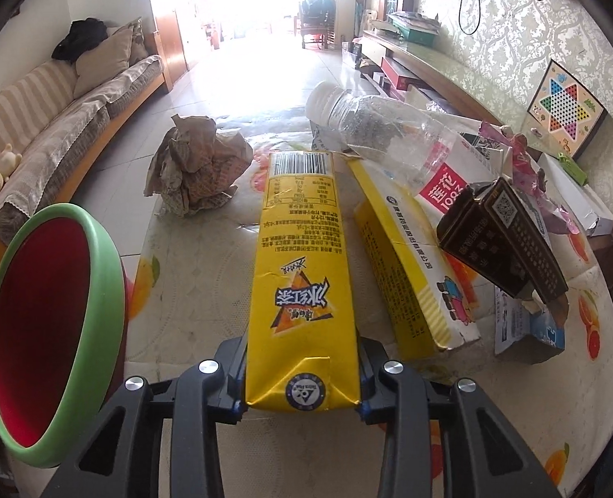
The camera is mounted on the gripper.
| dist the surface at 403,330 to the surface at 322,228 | 69 millimeters |
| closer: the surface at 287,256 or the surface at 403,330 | the surface at 287,256 |
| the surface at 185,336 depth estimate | 130 millimeters |
